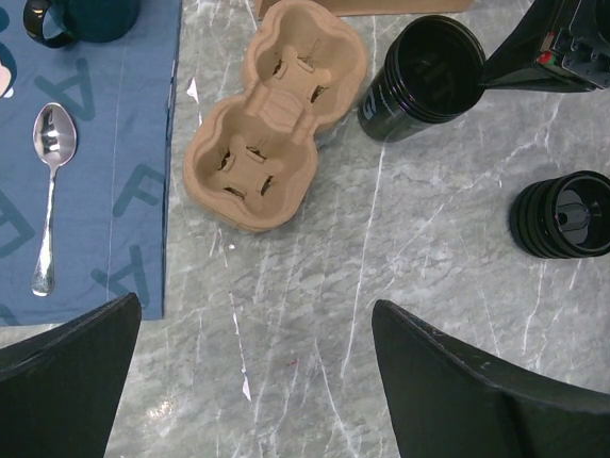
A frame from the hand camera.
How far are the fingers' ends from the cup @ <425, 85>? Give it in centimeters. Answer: 35.1 cm
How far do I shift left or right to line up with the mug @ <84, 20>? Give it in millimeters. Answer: left by 163 mm
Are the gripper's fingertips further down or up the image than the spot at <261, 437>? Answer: up
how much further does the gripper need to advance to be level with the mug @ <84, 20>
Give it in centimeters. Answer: 31.0 cm
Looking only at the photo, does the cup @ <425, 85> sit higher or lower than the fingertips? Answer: higher
